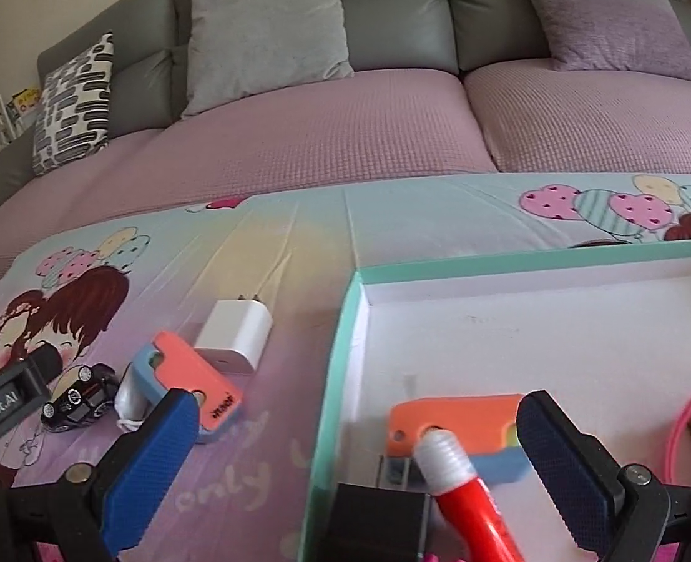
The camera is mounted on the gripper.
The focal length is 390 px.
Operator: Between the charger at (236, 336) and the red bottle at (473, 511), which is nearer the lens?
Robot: The red bottle is nearer.
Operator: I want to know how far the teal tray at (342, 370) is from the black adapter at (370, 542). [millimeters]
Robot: approx 92 millimeters
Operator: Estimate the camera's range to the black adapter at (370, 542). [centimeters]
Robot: The black adapter at (370, 542) sits about 11.9 centimeters away.
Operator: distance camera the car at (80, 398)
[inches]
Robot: Roughly 8.4 inches from the viewpoint.
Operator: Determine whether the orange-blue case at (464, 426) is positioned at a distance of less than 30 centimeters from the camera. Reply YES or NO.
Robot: YES
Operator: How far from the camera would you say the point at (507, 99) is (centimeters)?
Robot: Somewhere near 53.0 centimeters.
